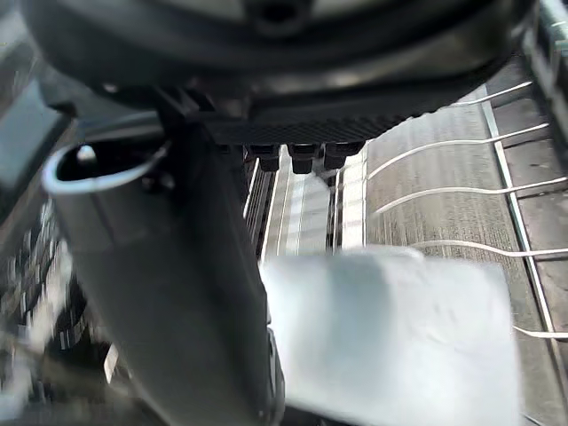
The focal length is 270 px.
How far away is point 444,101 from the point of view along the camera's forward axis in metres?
0.060

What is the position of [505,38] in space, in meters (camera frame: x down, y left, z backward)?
(-0.034, -0.041, -0.048)

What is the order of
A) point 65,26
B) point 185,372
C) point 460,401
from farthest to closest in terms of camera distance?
point 460,401 > point 185,372 > point 65,26

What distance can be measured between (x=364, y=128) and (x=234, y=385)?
80 millimetres

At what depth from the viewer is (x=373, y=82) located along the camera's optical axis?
0.056m

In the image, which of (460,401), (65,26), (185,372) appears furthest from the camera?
(460,401)

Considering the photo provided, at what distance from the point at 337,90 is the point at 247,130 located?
0.027 m

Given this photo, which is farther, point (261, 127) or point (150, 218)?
point (261, 127)

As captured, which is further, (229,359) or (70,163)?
(229,359)

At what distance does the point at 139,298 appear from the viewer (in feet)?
0.172

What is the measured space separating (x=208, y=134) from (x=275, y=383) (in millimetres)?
82

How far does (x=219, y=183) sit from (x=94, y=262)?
0.091ft

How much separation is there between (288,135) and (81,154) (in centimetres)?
5.1

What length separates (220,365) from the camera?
0.067m

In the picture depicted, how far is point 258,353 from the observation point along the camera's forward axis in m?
0.078

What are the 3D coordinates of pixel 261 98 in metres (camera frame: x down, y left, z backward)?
(-0.026, 0.005, -0.057)

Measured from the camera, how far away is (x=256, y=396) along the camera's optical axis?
0.270 ft

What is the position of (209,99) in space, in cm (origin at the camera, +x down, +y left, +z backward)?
(-2.5, 1.6, -5.6)

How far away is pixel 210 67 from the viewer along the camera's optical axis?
49mm

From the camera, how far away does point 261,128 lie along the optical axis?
0.240 ft

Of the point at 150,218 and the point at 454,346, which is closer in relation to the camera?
the point at 150,218

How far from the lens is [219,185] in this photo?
6.0 centimetres
